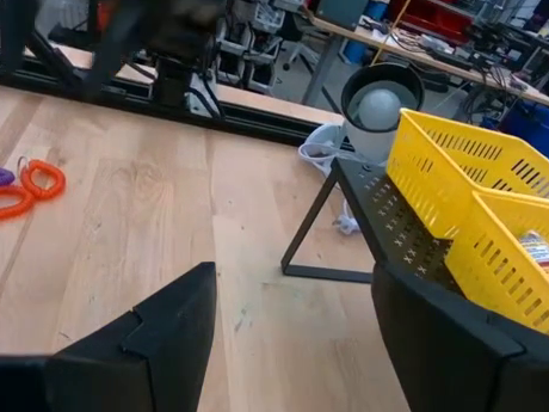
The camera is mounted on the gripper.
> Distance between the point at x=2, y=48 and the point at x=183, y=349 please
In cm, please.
Around 22.6 centimeters, point to point.
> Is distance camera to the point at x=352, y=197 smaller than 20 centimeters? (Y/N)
N
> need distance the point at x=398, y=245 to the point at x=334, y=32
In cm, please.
About 204.6 centimeters apart.
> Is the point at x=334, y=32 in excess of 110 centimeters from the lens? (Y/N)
Y
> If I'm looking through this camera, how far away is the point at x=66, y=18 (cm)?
I'd say 239.7 centimeters.
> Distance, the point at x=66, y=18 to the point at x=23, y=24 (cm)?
Roughly 271.3 centimeters in a straight line.
